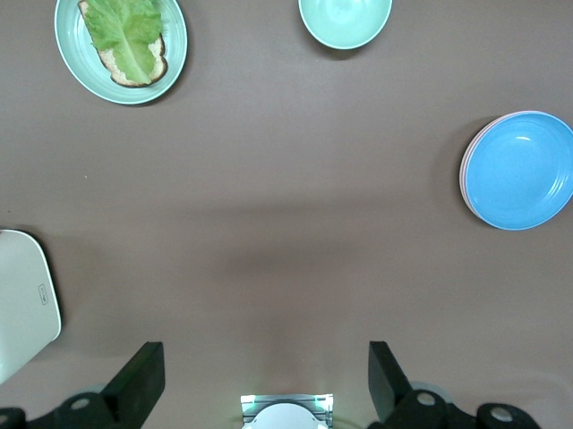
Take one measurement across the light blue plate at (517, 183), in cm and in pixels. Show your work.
True span ≈ 20.3 cm
Opposite edges: (518, 113), (518, 229)
Span in pixels = 229 − 113 = 116 px
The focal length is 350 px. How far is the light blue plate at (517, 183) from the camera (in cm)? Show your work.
Distance = focal length × true span / span in pixels = 350 × 20.3 / 116 = 61.2 cm
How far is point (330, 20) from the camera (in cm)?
53.9
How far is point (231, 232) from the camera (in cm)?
63.4
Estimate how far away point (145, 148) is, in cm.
59.4
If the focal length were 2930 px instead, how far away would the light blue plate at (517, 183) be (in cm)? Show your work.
Distance = focal length × true span / span in pixels = 2930 × 20.3 / 116 = 512.8 cm
